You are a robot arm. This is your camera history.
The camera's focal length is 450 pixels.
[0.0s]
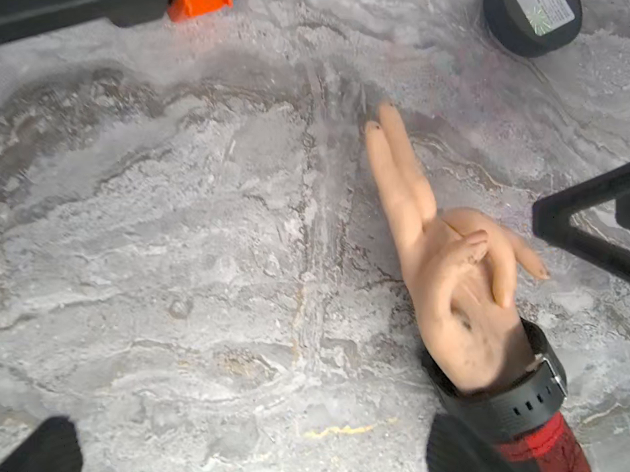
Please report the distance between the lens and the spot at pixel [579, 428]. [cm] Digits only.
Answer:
35.8
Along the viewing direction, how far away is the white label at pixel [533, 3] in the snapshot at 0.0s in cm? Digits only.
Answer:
38.1
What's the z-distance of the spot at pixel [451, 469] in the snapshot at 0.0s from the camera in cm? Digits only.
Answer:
10.0
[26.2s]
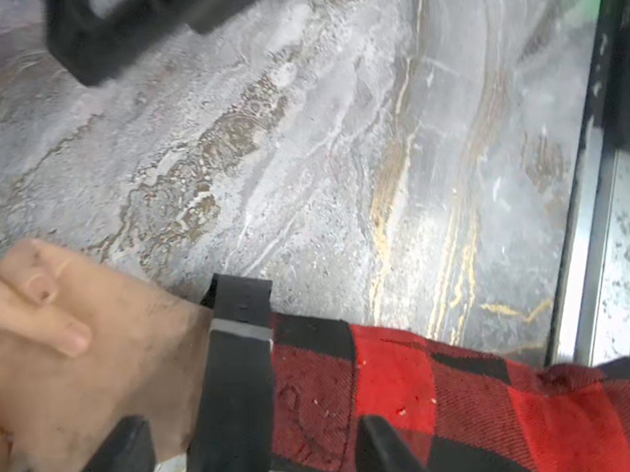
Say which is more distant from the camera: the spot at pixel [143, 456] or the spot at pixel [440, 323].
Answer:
spot at pixel [440, 323]
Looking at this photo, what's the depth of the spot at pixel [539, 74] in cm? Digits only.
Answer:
28.9
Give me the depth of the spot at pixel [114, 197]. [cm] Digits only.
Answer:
22.0
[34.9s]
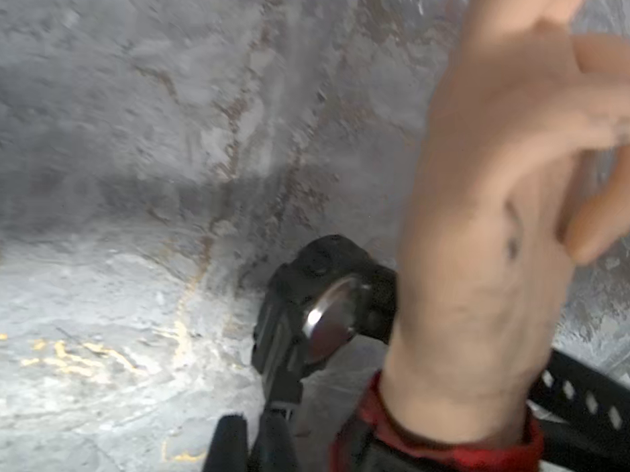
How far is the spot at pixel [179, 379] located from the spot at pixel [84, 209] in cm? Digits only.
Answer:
7.2
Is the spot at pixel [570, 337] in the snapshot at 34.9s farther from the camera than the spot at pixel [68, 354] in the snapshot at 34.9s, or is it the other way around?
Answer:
spot at pixel [570, 337] in the snapshot at 34.9s
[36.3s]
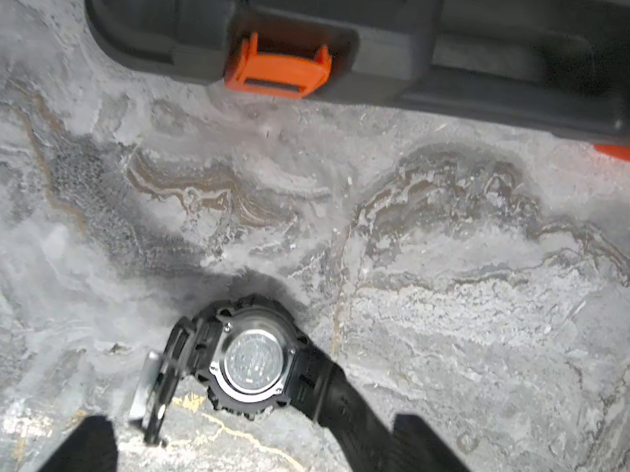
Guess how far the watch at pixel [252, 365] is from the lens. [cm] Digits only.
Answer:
21.8
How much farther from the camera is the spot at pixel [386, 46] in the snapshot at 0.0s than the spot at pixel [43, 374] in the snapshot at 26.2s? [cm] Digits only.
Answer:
18.7
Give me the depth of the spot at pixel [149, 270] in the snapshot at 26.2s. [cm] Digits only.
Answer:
21.9
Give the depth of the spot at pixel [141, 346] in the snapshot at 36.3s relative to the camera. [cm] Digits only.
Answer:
21.7
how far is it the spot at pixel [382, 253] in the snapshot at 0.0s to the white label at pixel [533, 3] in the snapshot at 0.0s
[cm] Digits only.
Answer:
23.8
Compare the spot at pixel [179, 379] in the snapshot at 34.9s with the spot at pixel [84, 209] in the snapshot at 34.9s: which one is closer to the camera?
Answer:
spot at pixel [84, 209] in the snapshot at 34.9s
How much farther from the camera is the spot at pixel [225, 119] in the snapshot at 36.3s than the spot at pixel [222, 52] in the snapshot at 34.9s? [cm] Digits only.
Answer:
5.9
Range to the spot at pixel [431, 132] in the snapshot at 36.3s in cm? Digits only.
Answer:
25.6
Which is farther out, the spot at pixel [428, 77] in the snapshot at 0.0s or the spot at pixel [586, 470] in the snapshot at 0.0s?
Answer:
spot at pixel [428, 77] in the snapshot at 0.0s
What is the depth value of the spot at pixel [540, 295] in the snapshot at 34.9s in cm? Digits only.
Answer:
14.4
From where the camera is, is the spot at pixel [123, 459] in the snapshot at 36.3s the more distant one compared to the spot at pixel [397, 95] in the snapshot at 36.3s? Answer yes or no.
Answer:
Yes.
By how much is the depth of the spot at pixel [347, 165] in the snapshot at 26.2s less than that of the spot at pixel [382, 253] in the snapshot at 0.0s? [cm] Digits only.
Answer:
7.0
